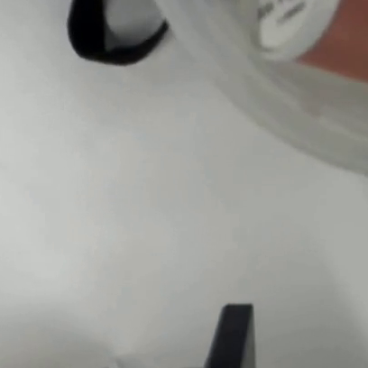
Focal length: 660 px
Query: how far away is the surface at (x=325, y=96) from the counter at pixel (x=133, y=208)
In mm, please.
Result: 113 mm
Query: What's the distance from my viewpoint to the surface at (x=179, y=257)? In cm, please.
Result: 22.5 cm
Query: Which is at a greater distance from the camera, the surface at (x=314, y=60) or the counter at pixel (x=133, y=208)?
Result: The counter at pixel (x=133, y=208)
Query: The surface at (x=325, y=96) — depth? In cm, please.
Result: 11.9 cm
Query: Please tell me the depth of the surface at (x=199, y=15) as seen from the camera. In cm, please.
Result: 11.5 cm
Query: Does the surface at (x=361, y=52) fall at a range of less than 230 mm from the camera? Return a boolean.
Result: True
